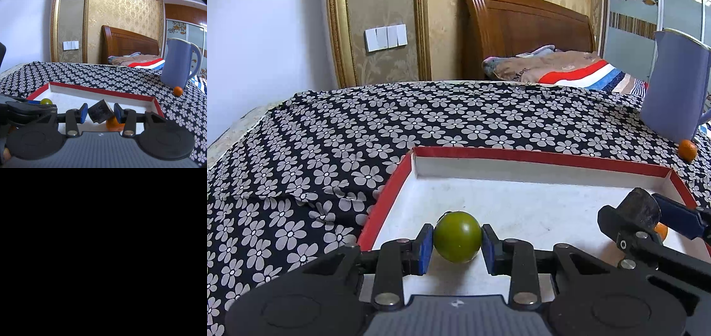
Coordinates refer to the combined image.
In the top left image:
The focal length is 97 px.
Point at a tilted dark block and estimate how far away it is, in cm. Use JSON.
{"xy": [100, 112], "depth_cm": 13.5}
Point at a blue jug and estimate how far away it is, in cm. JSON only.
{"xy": [178, 63], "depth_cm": 32.9}
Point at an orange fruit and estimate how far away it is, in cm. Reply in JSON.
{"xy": [113, 123], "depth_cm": 13.4}
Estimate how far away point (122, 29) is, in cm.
129.8
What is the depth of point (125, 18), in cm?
130.4
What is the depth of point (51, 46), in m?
0.817
